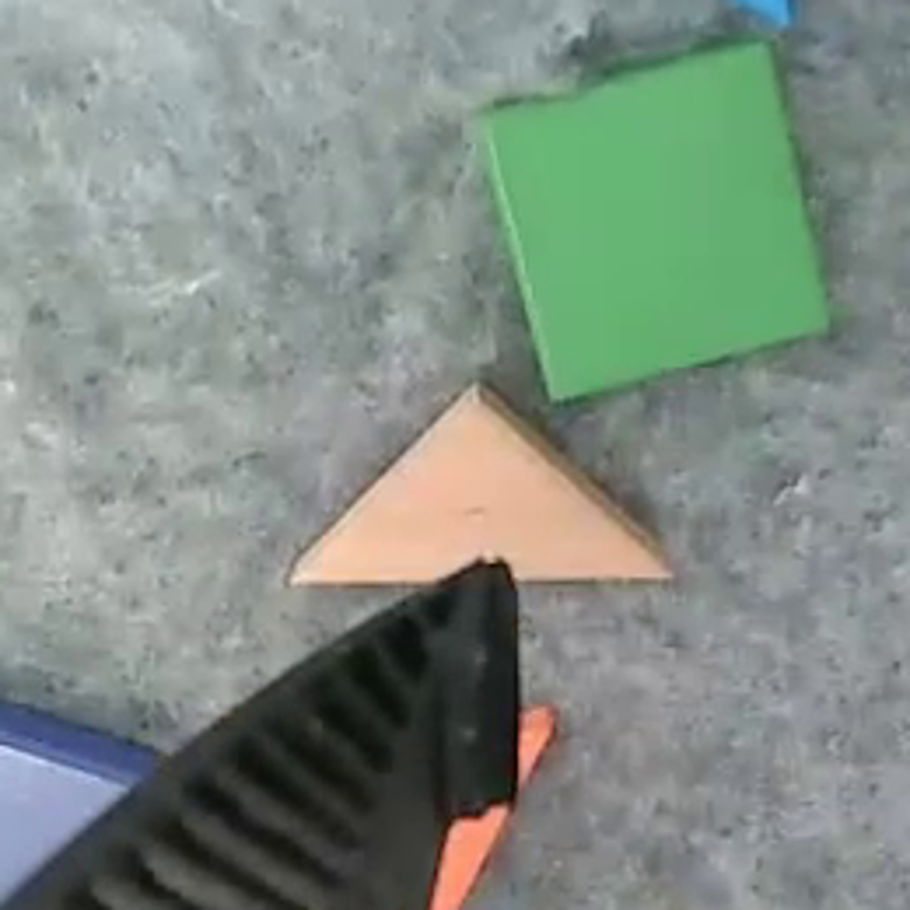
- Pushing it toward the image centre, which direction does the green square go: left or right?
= left
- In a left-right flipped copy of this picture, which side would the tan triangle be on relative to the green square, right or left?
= right
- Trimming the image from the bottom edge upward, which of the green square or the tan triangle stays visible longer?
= the green square
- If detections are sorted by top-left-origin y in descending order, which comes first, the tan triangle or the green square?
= the tan triangle
